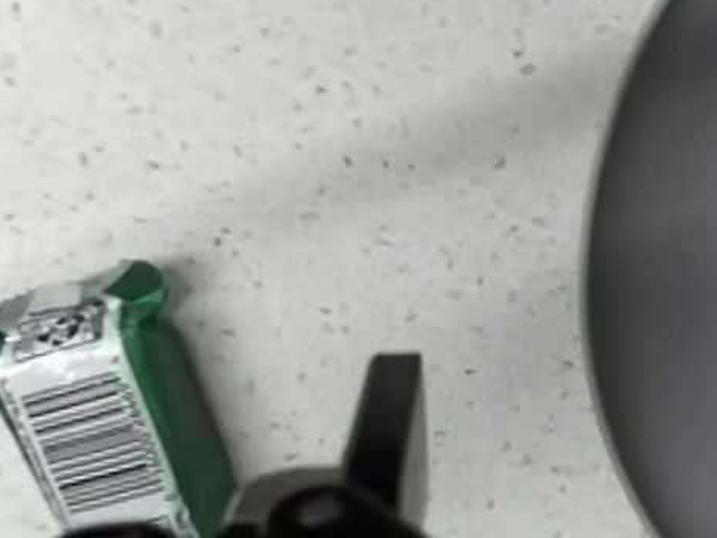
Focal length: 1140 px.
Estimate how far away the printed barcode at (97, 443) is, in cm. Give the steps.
Real size: about 2.7 cm
Opposite edges: (41, 462), (146, 427)
Size in the image = sqrt((146 - 41)^2 + (462 - 427)^2) = 111 px
Depth = focal length * real size / size in the image = 1140 * 2.7 / 111 = 27.7 cm
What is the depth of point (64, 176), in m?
0.275
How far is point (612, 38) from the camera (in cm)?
26.7
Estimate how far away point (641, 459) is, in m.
0.285
